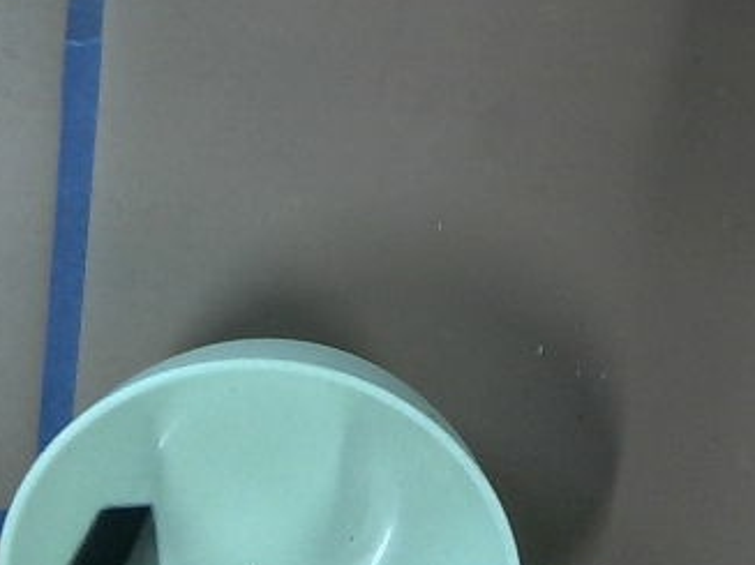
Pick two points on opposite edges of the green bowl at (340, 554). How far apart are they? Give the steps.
True size ≈ 12.5 cm
Opposite edges: (8, 515), (504, 515)
Size in pixels = 504 - 8 = 496 px
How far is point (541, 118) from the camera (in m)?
0.305
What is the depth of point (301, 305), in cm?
31.8
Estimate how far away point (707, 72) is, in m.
0.301
